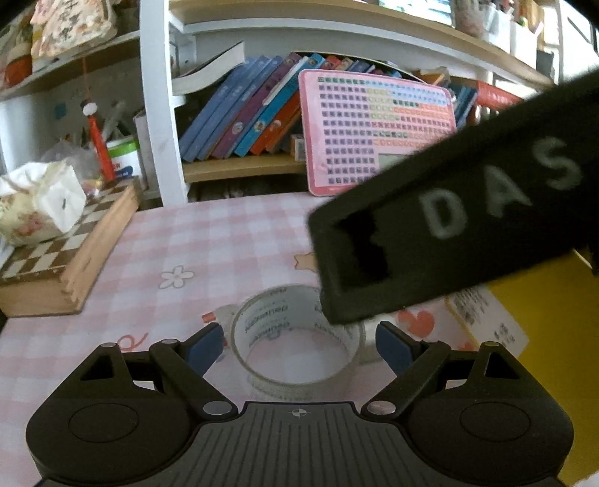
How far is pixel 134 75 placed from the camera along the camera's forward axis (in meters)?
0.483

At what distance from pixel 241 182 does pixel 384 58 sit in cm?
46.9

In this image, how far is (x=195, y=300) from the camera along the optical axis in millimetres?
245

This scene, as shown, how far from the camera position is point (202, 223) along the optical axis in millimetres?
363

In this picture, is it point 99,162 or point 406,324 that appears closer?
point 406,324

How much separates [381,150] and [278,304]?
355 millimetres

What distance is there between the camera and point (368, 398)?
6.70 inches

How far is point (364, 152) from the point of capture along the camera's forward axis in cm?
43.1

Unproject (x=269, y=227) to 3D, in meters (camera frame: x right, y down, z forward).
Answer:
(-0.040, -0.040, 0.353)

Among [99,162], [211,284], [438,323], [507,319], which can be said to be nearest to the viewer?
[507,319]

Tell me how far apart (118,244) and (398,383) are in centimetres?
37.4

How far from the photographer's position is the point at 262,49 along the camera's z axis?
49.9 centimetres

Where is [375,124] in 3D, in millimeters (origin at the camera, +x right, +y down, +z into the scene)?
(127, -229, 425)

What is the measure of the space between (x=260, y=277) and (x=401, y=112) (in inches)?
15.32

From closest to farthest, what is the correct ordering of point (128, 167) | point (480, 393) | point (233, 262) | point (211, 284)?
point (480, 393) < point (211, 284) < point (233, 262) < point (128, 167)

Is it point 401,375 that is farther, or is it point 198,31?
point 198,31

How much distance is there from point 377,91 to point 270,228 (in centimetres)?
31.3

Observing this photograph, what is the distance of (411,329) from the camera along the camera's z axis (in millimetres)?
219

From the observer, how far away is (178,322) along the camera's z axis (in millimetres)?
222

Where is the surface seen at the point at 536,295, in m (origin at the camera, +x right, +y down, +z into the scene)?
(0.155, 0.024, 0.134)

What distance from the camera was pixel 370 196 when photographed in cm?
4.1

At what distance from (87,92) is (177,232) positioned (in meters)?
0.562

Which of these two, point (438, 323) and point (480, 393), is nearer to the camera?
point (480, 393)
